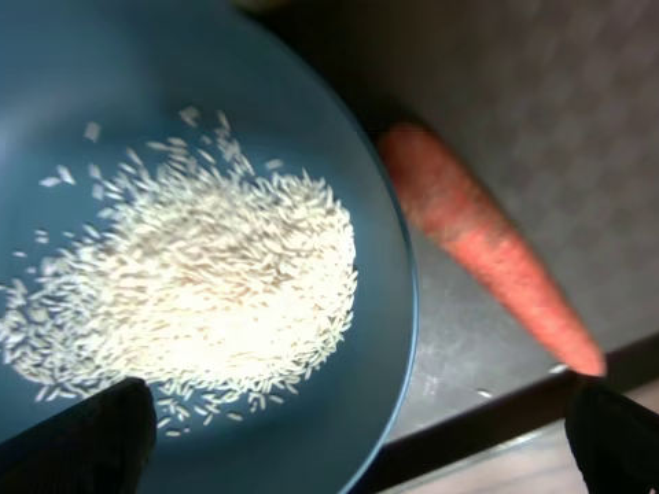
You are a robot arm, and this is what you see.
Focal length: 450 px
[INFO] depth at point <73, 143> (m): 0.175
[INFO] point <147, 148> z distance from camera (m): 0.176
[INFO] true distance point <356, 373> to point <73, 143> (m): 0.140
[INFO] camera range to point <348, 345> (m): 0.182
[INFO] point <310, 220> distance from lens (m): 0.174
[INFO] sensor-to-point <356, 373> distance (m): 0.175
